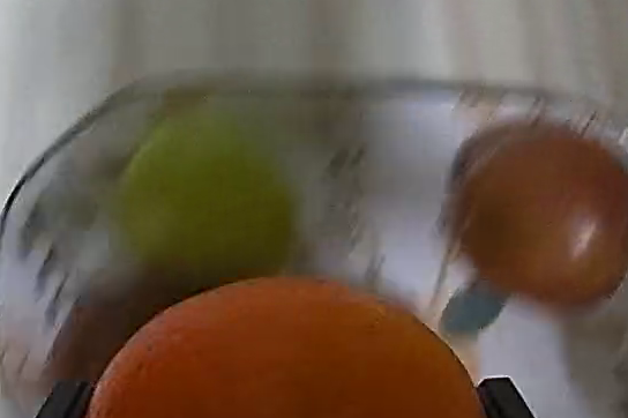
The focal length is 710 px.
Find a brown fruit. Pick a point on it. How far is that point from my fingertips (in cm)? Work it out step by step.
Where the fingertips would meet: at (279, 387), depth ≈ 13.1 cm
Brown fruit: at (540, 217), depth ≈ 21.8 cm
Ahead = object depth − fingertip depth = 21.8 − 13.1 = 8.7 cm
Right of the fingertips ≈ 8.4 cm
Down from the fingertips ≈ -3.0 cm
Distance = √(ahead² + right² + down²) = √(8.7² + 8.4² + (-3.0)²) = 12.5 cm
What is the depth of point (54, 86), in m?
0.27
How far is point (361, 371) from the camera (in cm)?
8.9
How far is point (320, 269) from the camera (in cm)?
25.7
